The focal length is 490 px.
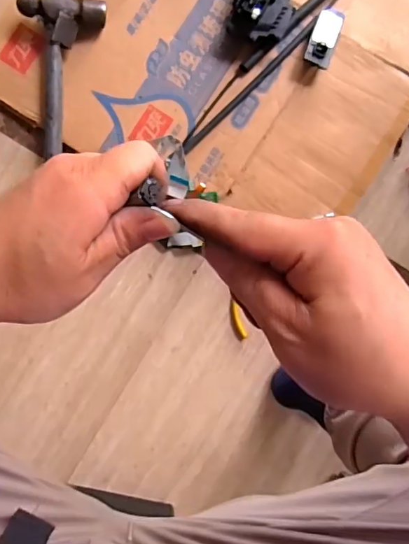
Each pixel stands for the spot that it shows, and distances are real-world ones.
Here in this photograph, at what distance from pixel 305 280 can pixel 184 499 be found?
68.1 centimetres

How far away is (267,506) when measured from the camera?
467 mm

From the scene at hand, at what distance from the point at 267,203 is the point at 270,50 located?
0.228 metres

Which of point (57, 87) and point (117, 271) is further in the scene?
point (117, 271)

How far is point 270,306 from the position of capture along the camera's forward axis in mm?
219

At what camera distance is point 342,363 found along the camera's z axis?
0.672 feet

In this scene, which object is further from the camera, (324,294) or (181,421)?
(181,421)

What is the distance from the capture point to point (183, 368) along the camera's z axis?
756mm

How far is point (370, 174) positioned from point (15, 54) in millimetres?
556

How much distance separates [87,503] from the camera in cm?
45.8

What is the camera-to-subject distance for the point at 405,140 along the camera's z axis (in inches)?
29.52

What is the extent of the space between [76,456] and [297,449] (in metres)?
0.335

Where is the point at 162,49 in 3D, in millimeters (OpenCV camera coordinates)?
(-63, -333, 696)

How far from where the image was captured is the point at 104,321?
0.744m

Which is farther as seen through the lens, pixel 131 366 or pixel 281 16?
pixel 131 366

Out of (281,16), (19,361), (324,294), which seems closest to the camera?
(324,294)

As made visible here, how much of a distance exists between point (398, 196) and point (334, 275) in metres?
0.626

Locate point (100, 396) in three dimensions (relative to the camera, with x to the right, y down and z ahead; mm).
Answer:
(-159, 188, 758)

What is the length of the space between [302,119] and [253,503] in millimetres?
512

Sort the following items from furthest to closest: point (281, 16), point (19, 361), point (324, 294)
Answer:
point (19, 361), point (281, 16), point (324, 294)

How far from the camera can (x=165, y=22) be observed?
69.3 cm

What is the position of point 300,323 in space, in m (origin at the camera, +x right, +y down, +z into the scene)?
(0.040, 0.021, 0.208)

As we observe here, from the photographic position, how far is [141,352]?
0.756 meters
